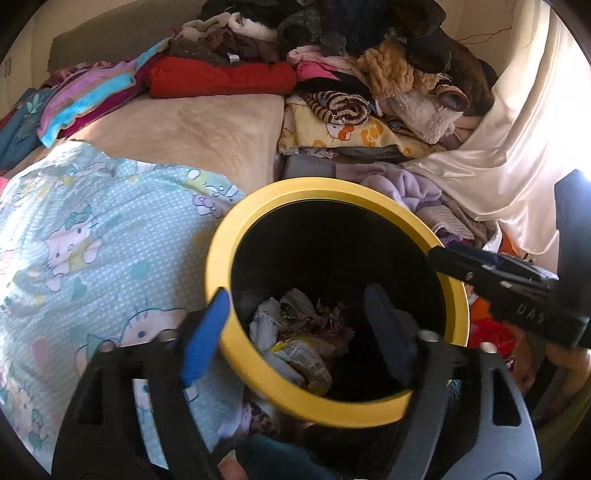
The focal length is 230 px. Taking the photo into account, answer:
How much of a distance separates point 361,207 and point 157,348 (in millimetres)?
275

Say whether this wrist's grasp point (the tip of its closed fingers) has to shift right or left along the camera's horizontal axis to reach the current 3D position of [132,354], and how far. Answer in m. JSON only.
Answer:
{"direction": "left", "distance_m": 0.061}

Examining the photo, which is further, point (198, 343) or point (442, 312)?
point (442, 312)

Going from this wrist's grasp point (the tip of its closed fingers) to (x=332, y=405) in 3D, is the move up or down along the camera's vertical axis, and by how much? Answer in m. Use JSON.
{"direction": "down", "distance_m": 0.075}

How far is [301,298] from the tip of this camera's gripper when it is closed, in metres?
0.280

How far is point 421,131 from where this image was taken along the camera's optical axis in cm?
62.5

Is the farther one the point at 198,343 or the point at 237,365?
the point at 237,365

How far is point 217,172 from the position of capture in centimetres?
32.3

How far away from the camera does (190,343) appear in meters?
0.071

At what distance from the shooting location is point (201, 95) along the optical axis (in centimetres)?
56.4

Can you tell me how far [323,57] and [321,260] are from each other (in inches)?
26.86

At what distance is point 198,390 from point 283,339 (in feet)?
0.671

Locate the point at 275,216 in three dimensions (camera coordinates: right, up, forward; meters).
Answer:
(-0.022, 0.021, 0.256)

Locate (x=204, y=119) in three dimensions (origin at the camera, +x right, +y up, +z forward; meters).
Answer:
(-0.208, 0.264, 0.440)

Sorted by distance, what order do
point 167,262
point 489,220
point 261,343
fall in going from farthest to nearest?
1. point 489,220
2. point 261,343
3. point 167,262

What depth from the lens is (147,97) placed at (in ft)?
1.790

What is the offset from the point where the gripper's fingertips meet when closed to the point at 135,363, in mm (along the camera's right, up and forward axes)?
(-57, -11, -74)

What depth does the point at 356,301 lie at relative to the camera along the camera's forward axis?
1.204 ft

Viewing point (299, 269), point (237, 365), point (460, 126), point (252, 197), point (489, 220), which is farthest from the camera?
point (460, 126)

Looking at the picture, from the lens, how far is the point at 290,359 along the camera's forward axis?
278 millimetres

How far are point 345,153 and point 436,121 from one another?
350mm

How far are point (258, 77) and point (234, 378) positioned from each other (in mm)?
770

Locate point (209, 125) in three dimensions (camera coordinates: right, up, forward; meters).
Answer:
(-0.180, 0.230, 0.415)

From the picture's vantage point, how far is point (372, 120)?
2.314 feet

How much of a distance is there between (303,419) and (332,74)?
85.5 centimetres

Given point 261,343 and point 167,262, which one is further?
point 261,343

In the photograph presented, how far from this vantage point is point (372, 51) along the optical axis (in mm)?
517
